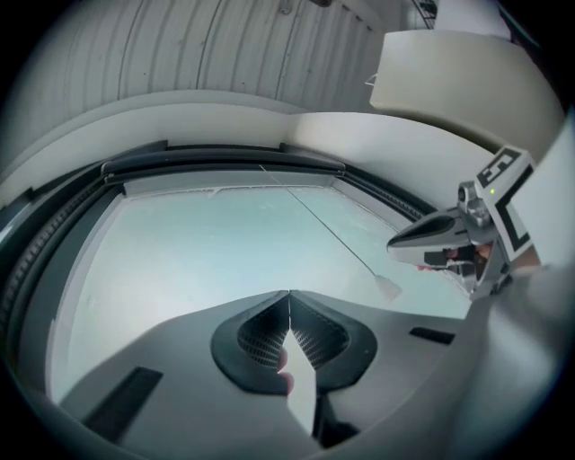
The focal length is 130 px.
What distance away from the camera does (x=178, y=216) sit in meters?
0.23

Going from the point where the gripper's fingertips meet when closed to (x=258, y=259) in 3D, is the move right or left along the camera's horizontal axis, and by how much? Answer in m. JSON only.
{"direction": "left", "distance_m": 0.052}

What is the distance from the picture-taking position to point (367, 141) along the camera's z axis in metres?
0.47

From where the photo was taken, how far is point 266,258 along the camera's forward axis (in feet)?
0.65

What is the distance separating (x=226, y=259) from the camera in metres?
0.18

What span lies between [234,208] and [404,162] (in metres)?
0.57

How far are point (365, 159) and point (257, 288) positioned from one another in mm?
631

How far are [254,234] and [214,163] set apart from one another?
0.23 m

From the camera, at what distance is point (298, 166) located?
43.6 cm

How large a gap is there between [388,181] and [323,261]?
458 millimetres

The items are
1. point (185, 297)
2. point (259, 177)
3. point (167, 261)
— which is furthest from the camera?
point (259, 177)

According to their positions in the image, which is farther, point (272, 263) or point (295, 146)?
point (295, 146)

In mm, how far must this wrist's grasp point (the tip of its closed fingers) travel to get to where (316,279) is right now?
79

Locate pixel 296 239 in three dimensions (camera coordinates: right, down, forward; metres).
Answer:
(0.013, 0.020, 0.245)

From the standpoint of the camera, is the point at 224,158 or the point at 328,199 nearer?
the point at 224,158

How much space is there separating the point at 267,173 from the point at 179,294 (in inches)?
15.36

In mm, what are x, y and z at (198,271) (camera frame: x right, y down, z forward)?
(-117, 56, 153)

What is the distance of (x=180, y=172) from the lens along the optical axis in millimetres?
272

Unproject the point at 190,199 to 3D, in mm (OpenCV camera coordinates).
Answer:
(-246, -74, 293)

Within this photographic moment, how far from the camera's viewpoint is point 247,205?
0.32m

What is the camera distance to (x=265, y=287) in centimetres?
15.8

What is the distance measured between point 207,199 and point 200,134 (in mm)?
826

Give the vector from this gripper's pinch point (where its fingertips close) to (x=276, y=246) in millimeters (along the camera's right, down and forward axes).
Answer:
(-28, -24, 111)

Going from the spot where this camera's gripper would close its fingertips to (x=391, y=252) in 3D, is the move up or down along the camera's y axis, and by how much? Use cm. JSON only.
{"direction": "up", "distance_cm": 2.6}

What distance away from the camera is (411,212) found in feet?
1.05

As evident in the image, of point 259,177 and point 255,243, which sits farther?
point 259,177

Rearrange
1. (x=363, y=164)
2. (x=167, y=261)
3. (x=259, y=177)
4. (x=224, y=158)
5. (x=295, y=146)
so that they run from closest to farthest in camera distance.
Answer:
(x=167, y=261), (x=224, y=158), (x=259, y=177), (x=363, y=164), (x=295, y=146)
